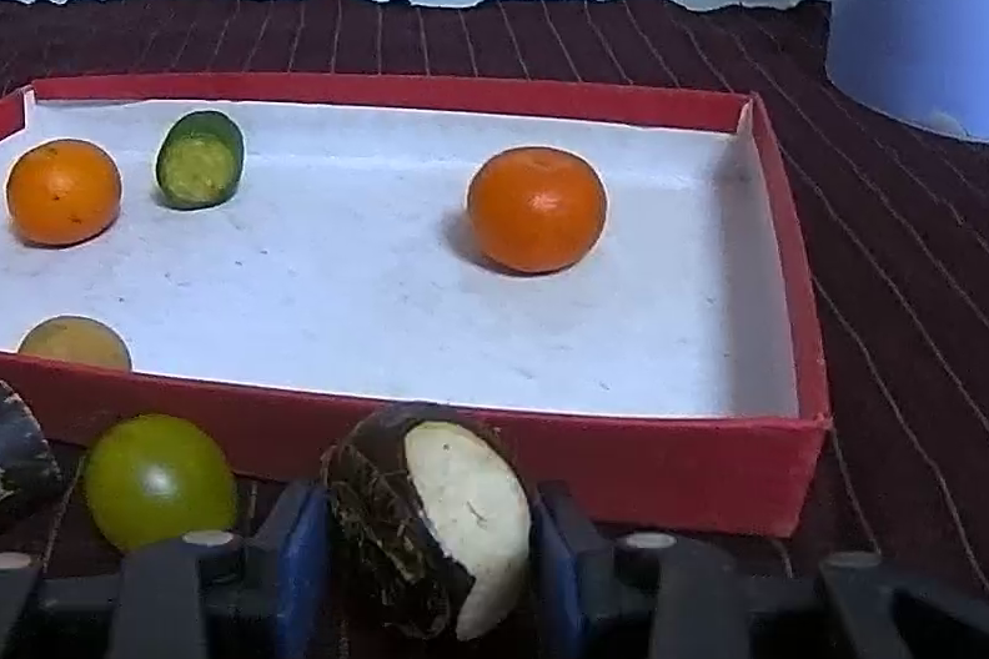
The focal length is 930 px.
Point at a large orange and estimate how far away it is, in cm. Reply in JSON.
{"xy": [536, 204], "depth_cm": 26.8}
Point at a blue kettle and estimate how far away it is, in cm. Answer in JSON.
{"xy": [988, 0], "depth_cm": 34.6}
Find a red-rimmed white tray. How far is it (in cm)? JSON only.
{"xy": [654, 377], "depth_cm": 23.5}
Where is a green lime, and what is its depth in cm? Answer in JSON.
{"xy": [155, 473], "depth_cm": 17.9}
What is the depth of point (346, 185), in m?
0.345
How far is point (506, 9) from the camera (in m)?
0.545
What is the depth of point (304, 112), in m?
0.362
